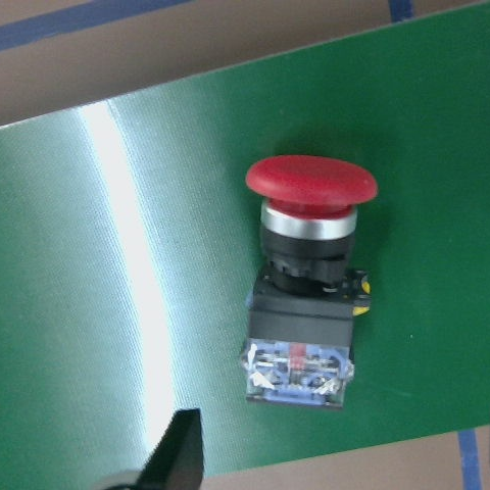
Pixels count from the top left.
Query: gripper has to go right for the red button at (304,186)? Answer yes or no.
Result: No.
